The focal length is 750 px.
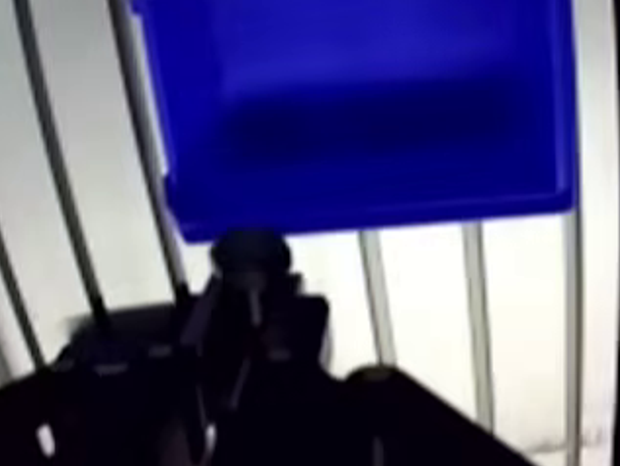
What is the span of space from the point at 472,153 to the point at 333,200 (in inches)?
2.55

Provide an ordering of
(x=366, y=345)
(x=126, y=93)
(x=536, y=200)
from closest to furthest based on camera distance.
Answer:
(x=536, y=200)
(x=126, y=93)
(x=366, y=345)

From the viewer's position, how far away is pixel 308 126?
0.338 metres

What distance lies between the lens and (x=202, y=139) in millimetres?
330

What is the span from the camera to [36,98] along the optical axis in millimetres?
352

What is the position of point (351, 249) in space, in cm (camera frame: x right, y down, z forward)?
(2.0, 0.8, 36.6)

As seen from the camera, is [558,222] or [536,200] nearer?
[536,200]

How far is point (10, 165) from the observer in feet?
1.199

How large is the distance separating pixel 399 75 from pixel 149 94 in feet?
0.386

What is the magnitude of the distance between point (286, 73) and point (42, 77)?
0.126 meters

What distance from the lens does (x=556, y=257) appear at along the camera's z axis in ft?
1.177

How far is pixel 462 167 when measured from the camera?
11.77 inches

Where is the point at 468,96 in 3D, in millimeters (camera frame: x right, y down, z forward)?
(70, -61, 326)

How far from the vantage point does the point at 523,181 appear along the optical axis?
281 mm

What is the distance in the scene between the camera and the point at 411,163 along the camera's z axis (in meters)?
0.311

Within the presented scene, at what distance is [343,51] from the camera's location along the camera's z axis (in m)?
0.324

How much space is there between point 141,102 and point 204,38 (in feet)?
0.165

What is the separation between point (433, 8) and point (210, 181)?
0.399 ft

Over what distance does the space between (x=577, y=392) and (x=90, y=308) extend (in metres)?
0.272

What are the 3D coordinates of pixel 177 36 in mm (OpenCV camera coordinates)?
(-57, -82, 306)

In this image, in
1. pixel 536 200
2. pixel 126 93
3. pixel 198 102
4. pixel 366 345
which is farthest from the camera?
pixel 366 345

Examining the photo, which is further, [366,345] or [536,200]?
[366,345]

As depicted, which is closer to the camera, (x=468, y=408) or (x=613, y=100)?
(x=613, y=100)
